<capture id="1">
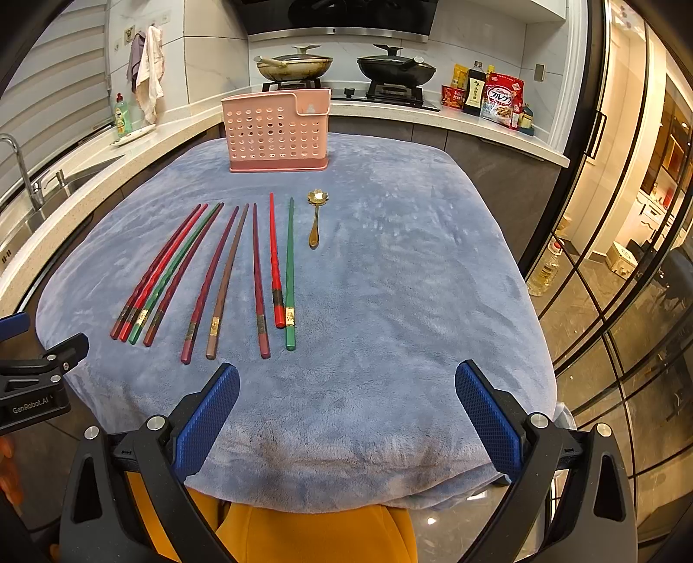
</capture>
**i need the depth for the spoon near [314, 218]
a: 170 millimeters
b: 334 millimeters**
b: 334 millimeters

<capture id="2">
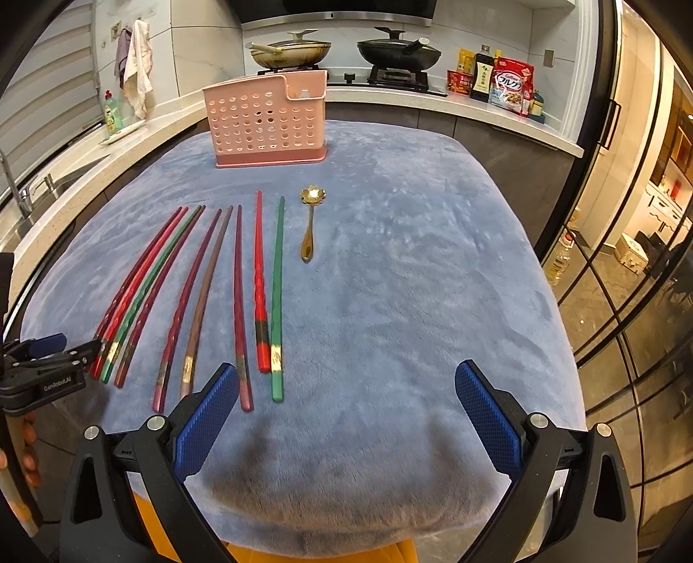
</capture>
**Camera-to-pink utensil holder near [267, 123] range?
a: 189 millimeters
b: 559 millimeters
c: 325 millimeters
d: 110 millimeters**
c: 325 millimeters

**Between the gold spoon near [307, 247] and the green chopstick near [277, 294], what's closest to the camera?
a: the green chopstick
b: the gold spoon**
a: the green chopstick

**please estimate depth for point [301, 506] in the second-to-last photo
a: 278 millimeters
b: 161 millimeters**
b: 161 millimeters

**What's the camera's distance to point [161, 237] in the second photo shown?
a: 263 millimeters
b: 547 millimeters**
a: 263 millimeters

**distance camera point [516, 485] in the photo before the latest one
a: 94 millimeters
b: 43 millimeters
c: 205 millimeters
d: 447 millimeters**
b: 43 millimeters

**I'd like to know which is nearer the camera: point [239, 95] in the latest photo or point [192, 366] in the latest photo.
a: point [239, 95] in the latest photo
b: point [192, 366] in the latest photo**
b: point [192, 366] in the latest photo

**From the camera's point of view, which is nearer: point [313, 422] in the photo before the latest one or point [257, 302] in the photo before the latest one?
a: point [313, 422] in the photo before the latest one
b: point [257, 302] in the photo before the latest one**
a: point [313, 422] in the photo before the latest one

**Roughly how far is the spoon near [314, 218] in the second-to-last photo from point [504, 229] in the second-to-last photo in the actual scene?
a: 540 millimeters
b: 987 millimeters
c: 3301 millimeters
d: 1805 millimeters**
b: 987 millimeters

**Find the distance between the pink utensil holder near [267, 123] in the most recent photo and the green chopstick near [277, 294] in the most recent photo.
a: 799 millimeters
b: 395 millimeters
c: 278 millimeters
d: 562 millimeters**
c: 278 millimeters

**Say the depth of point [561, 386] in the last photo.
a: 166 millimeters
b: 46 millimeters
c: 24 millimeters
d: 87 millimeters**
a: 166 millimeters

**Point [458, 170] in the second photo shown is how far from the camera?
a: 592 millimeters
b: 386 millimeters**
b: 386 millimeters

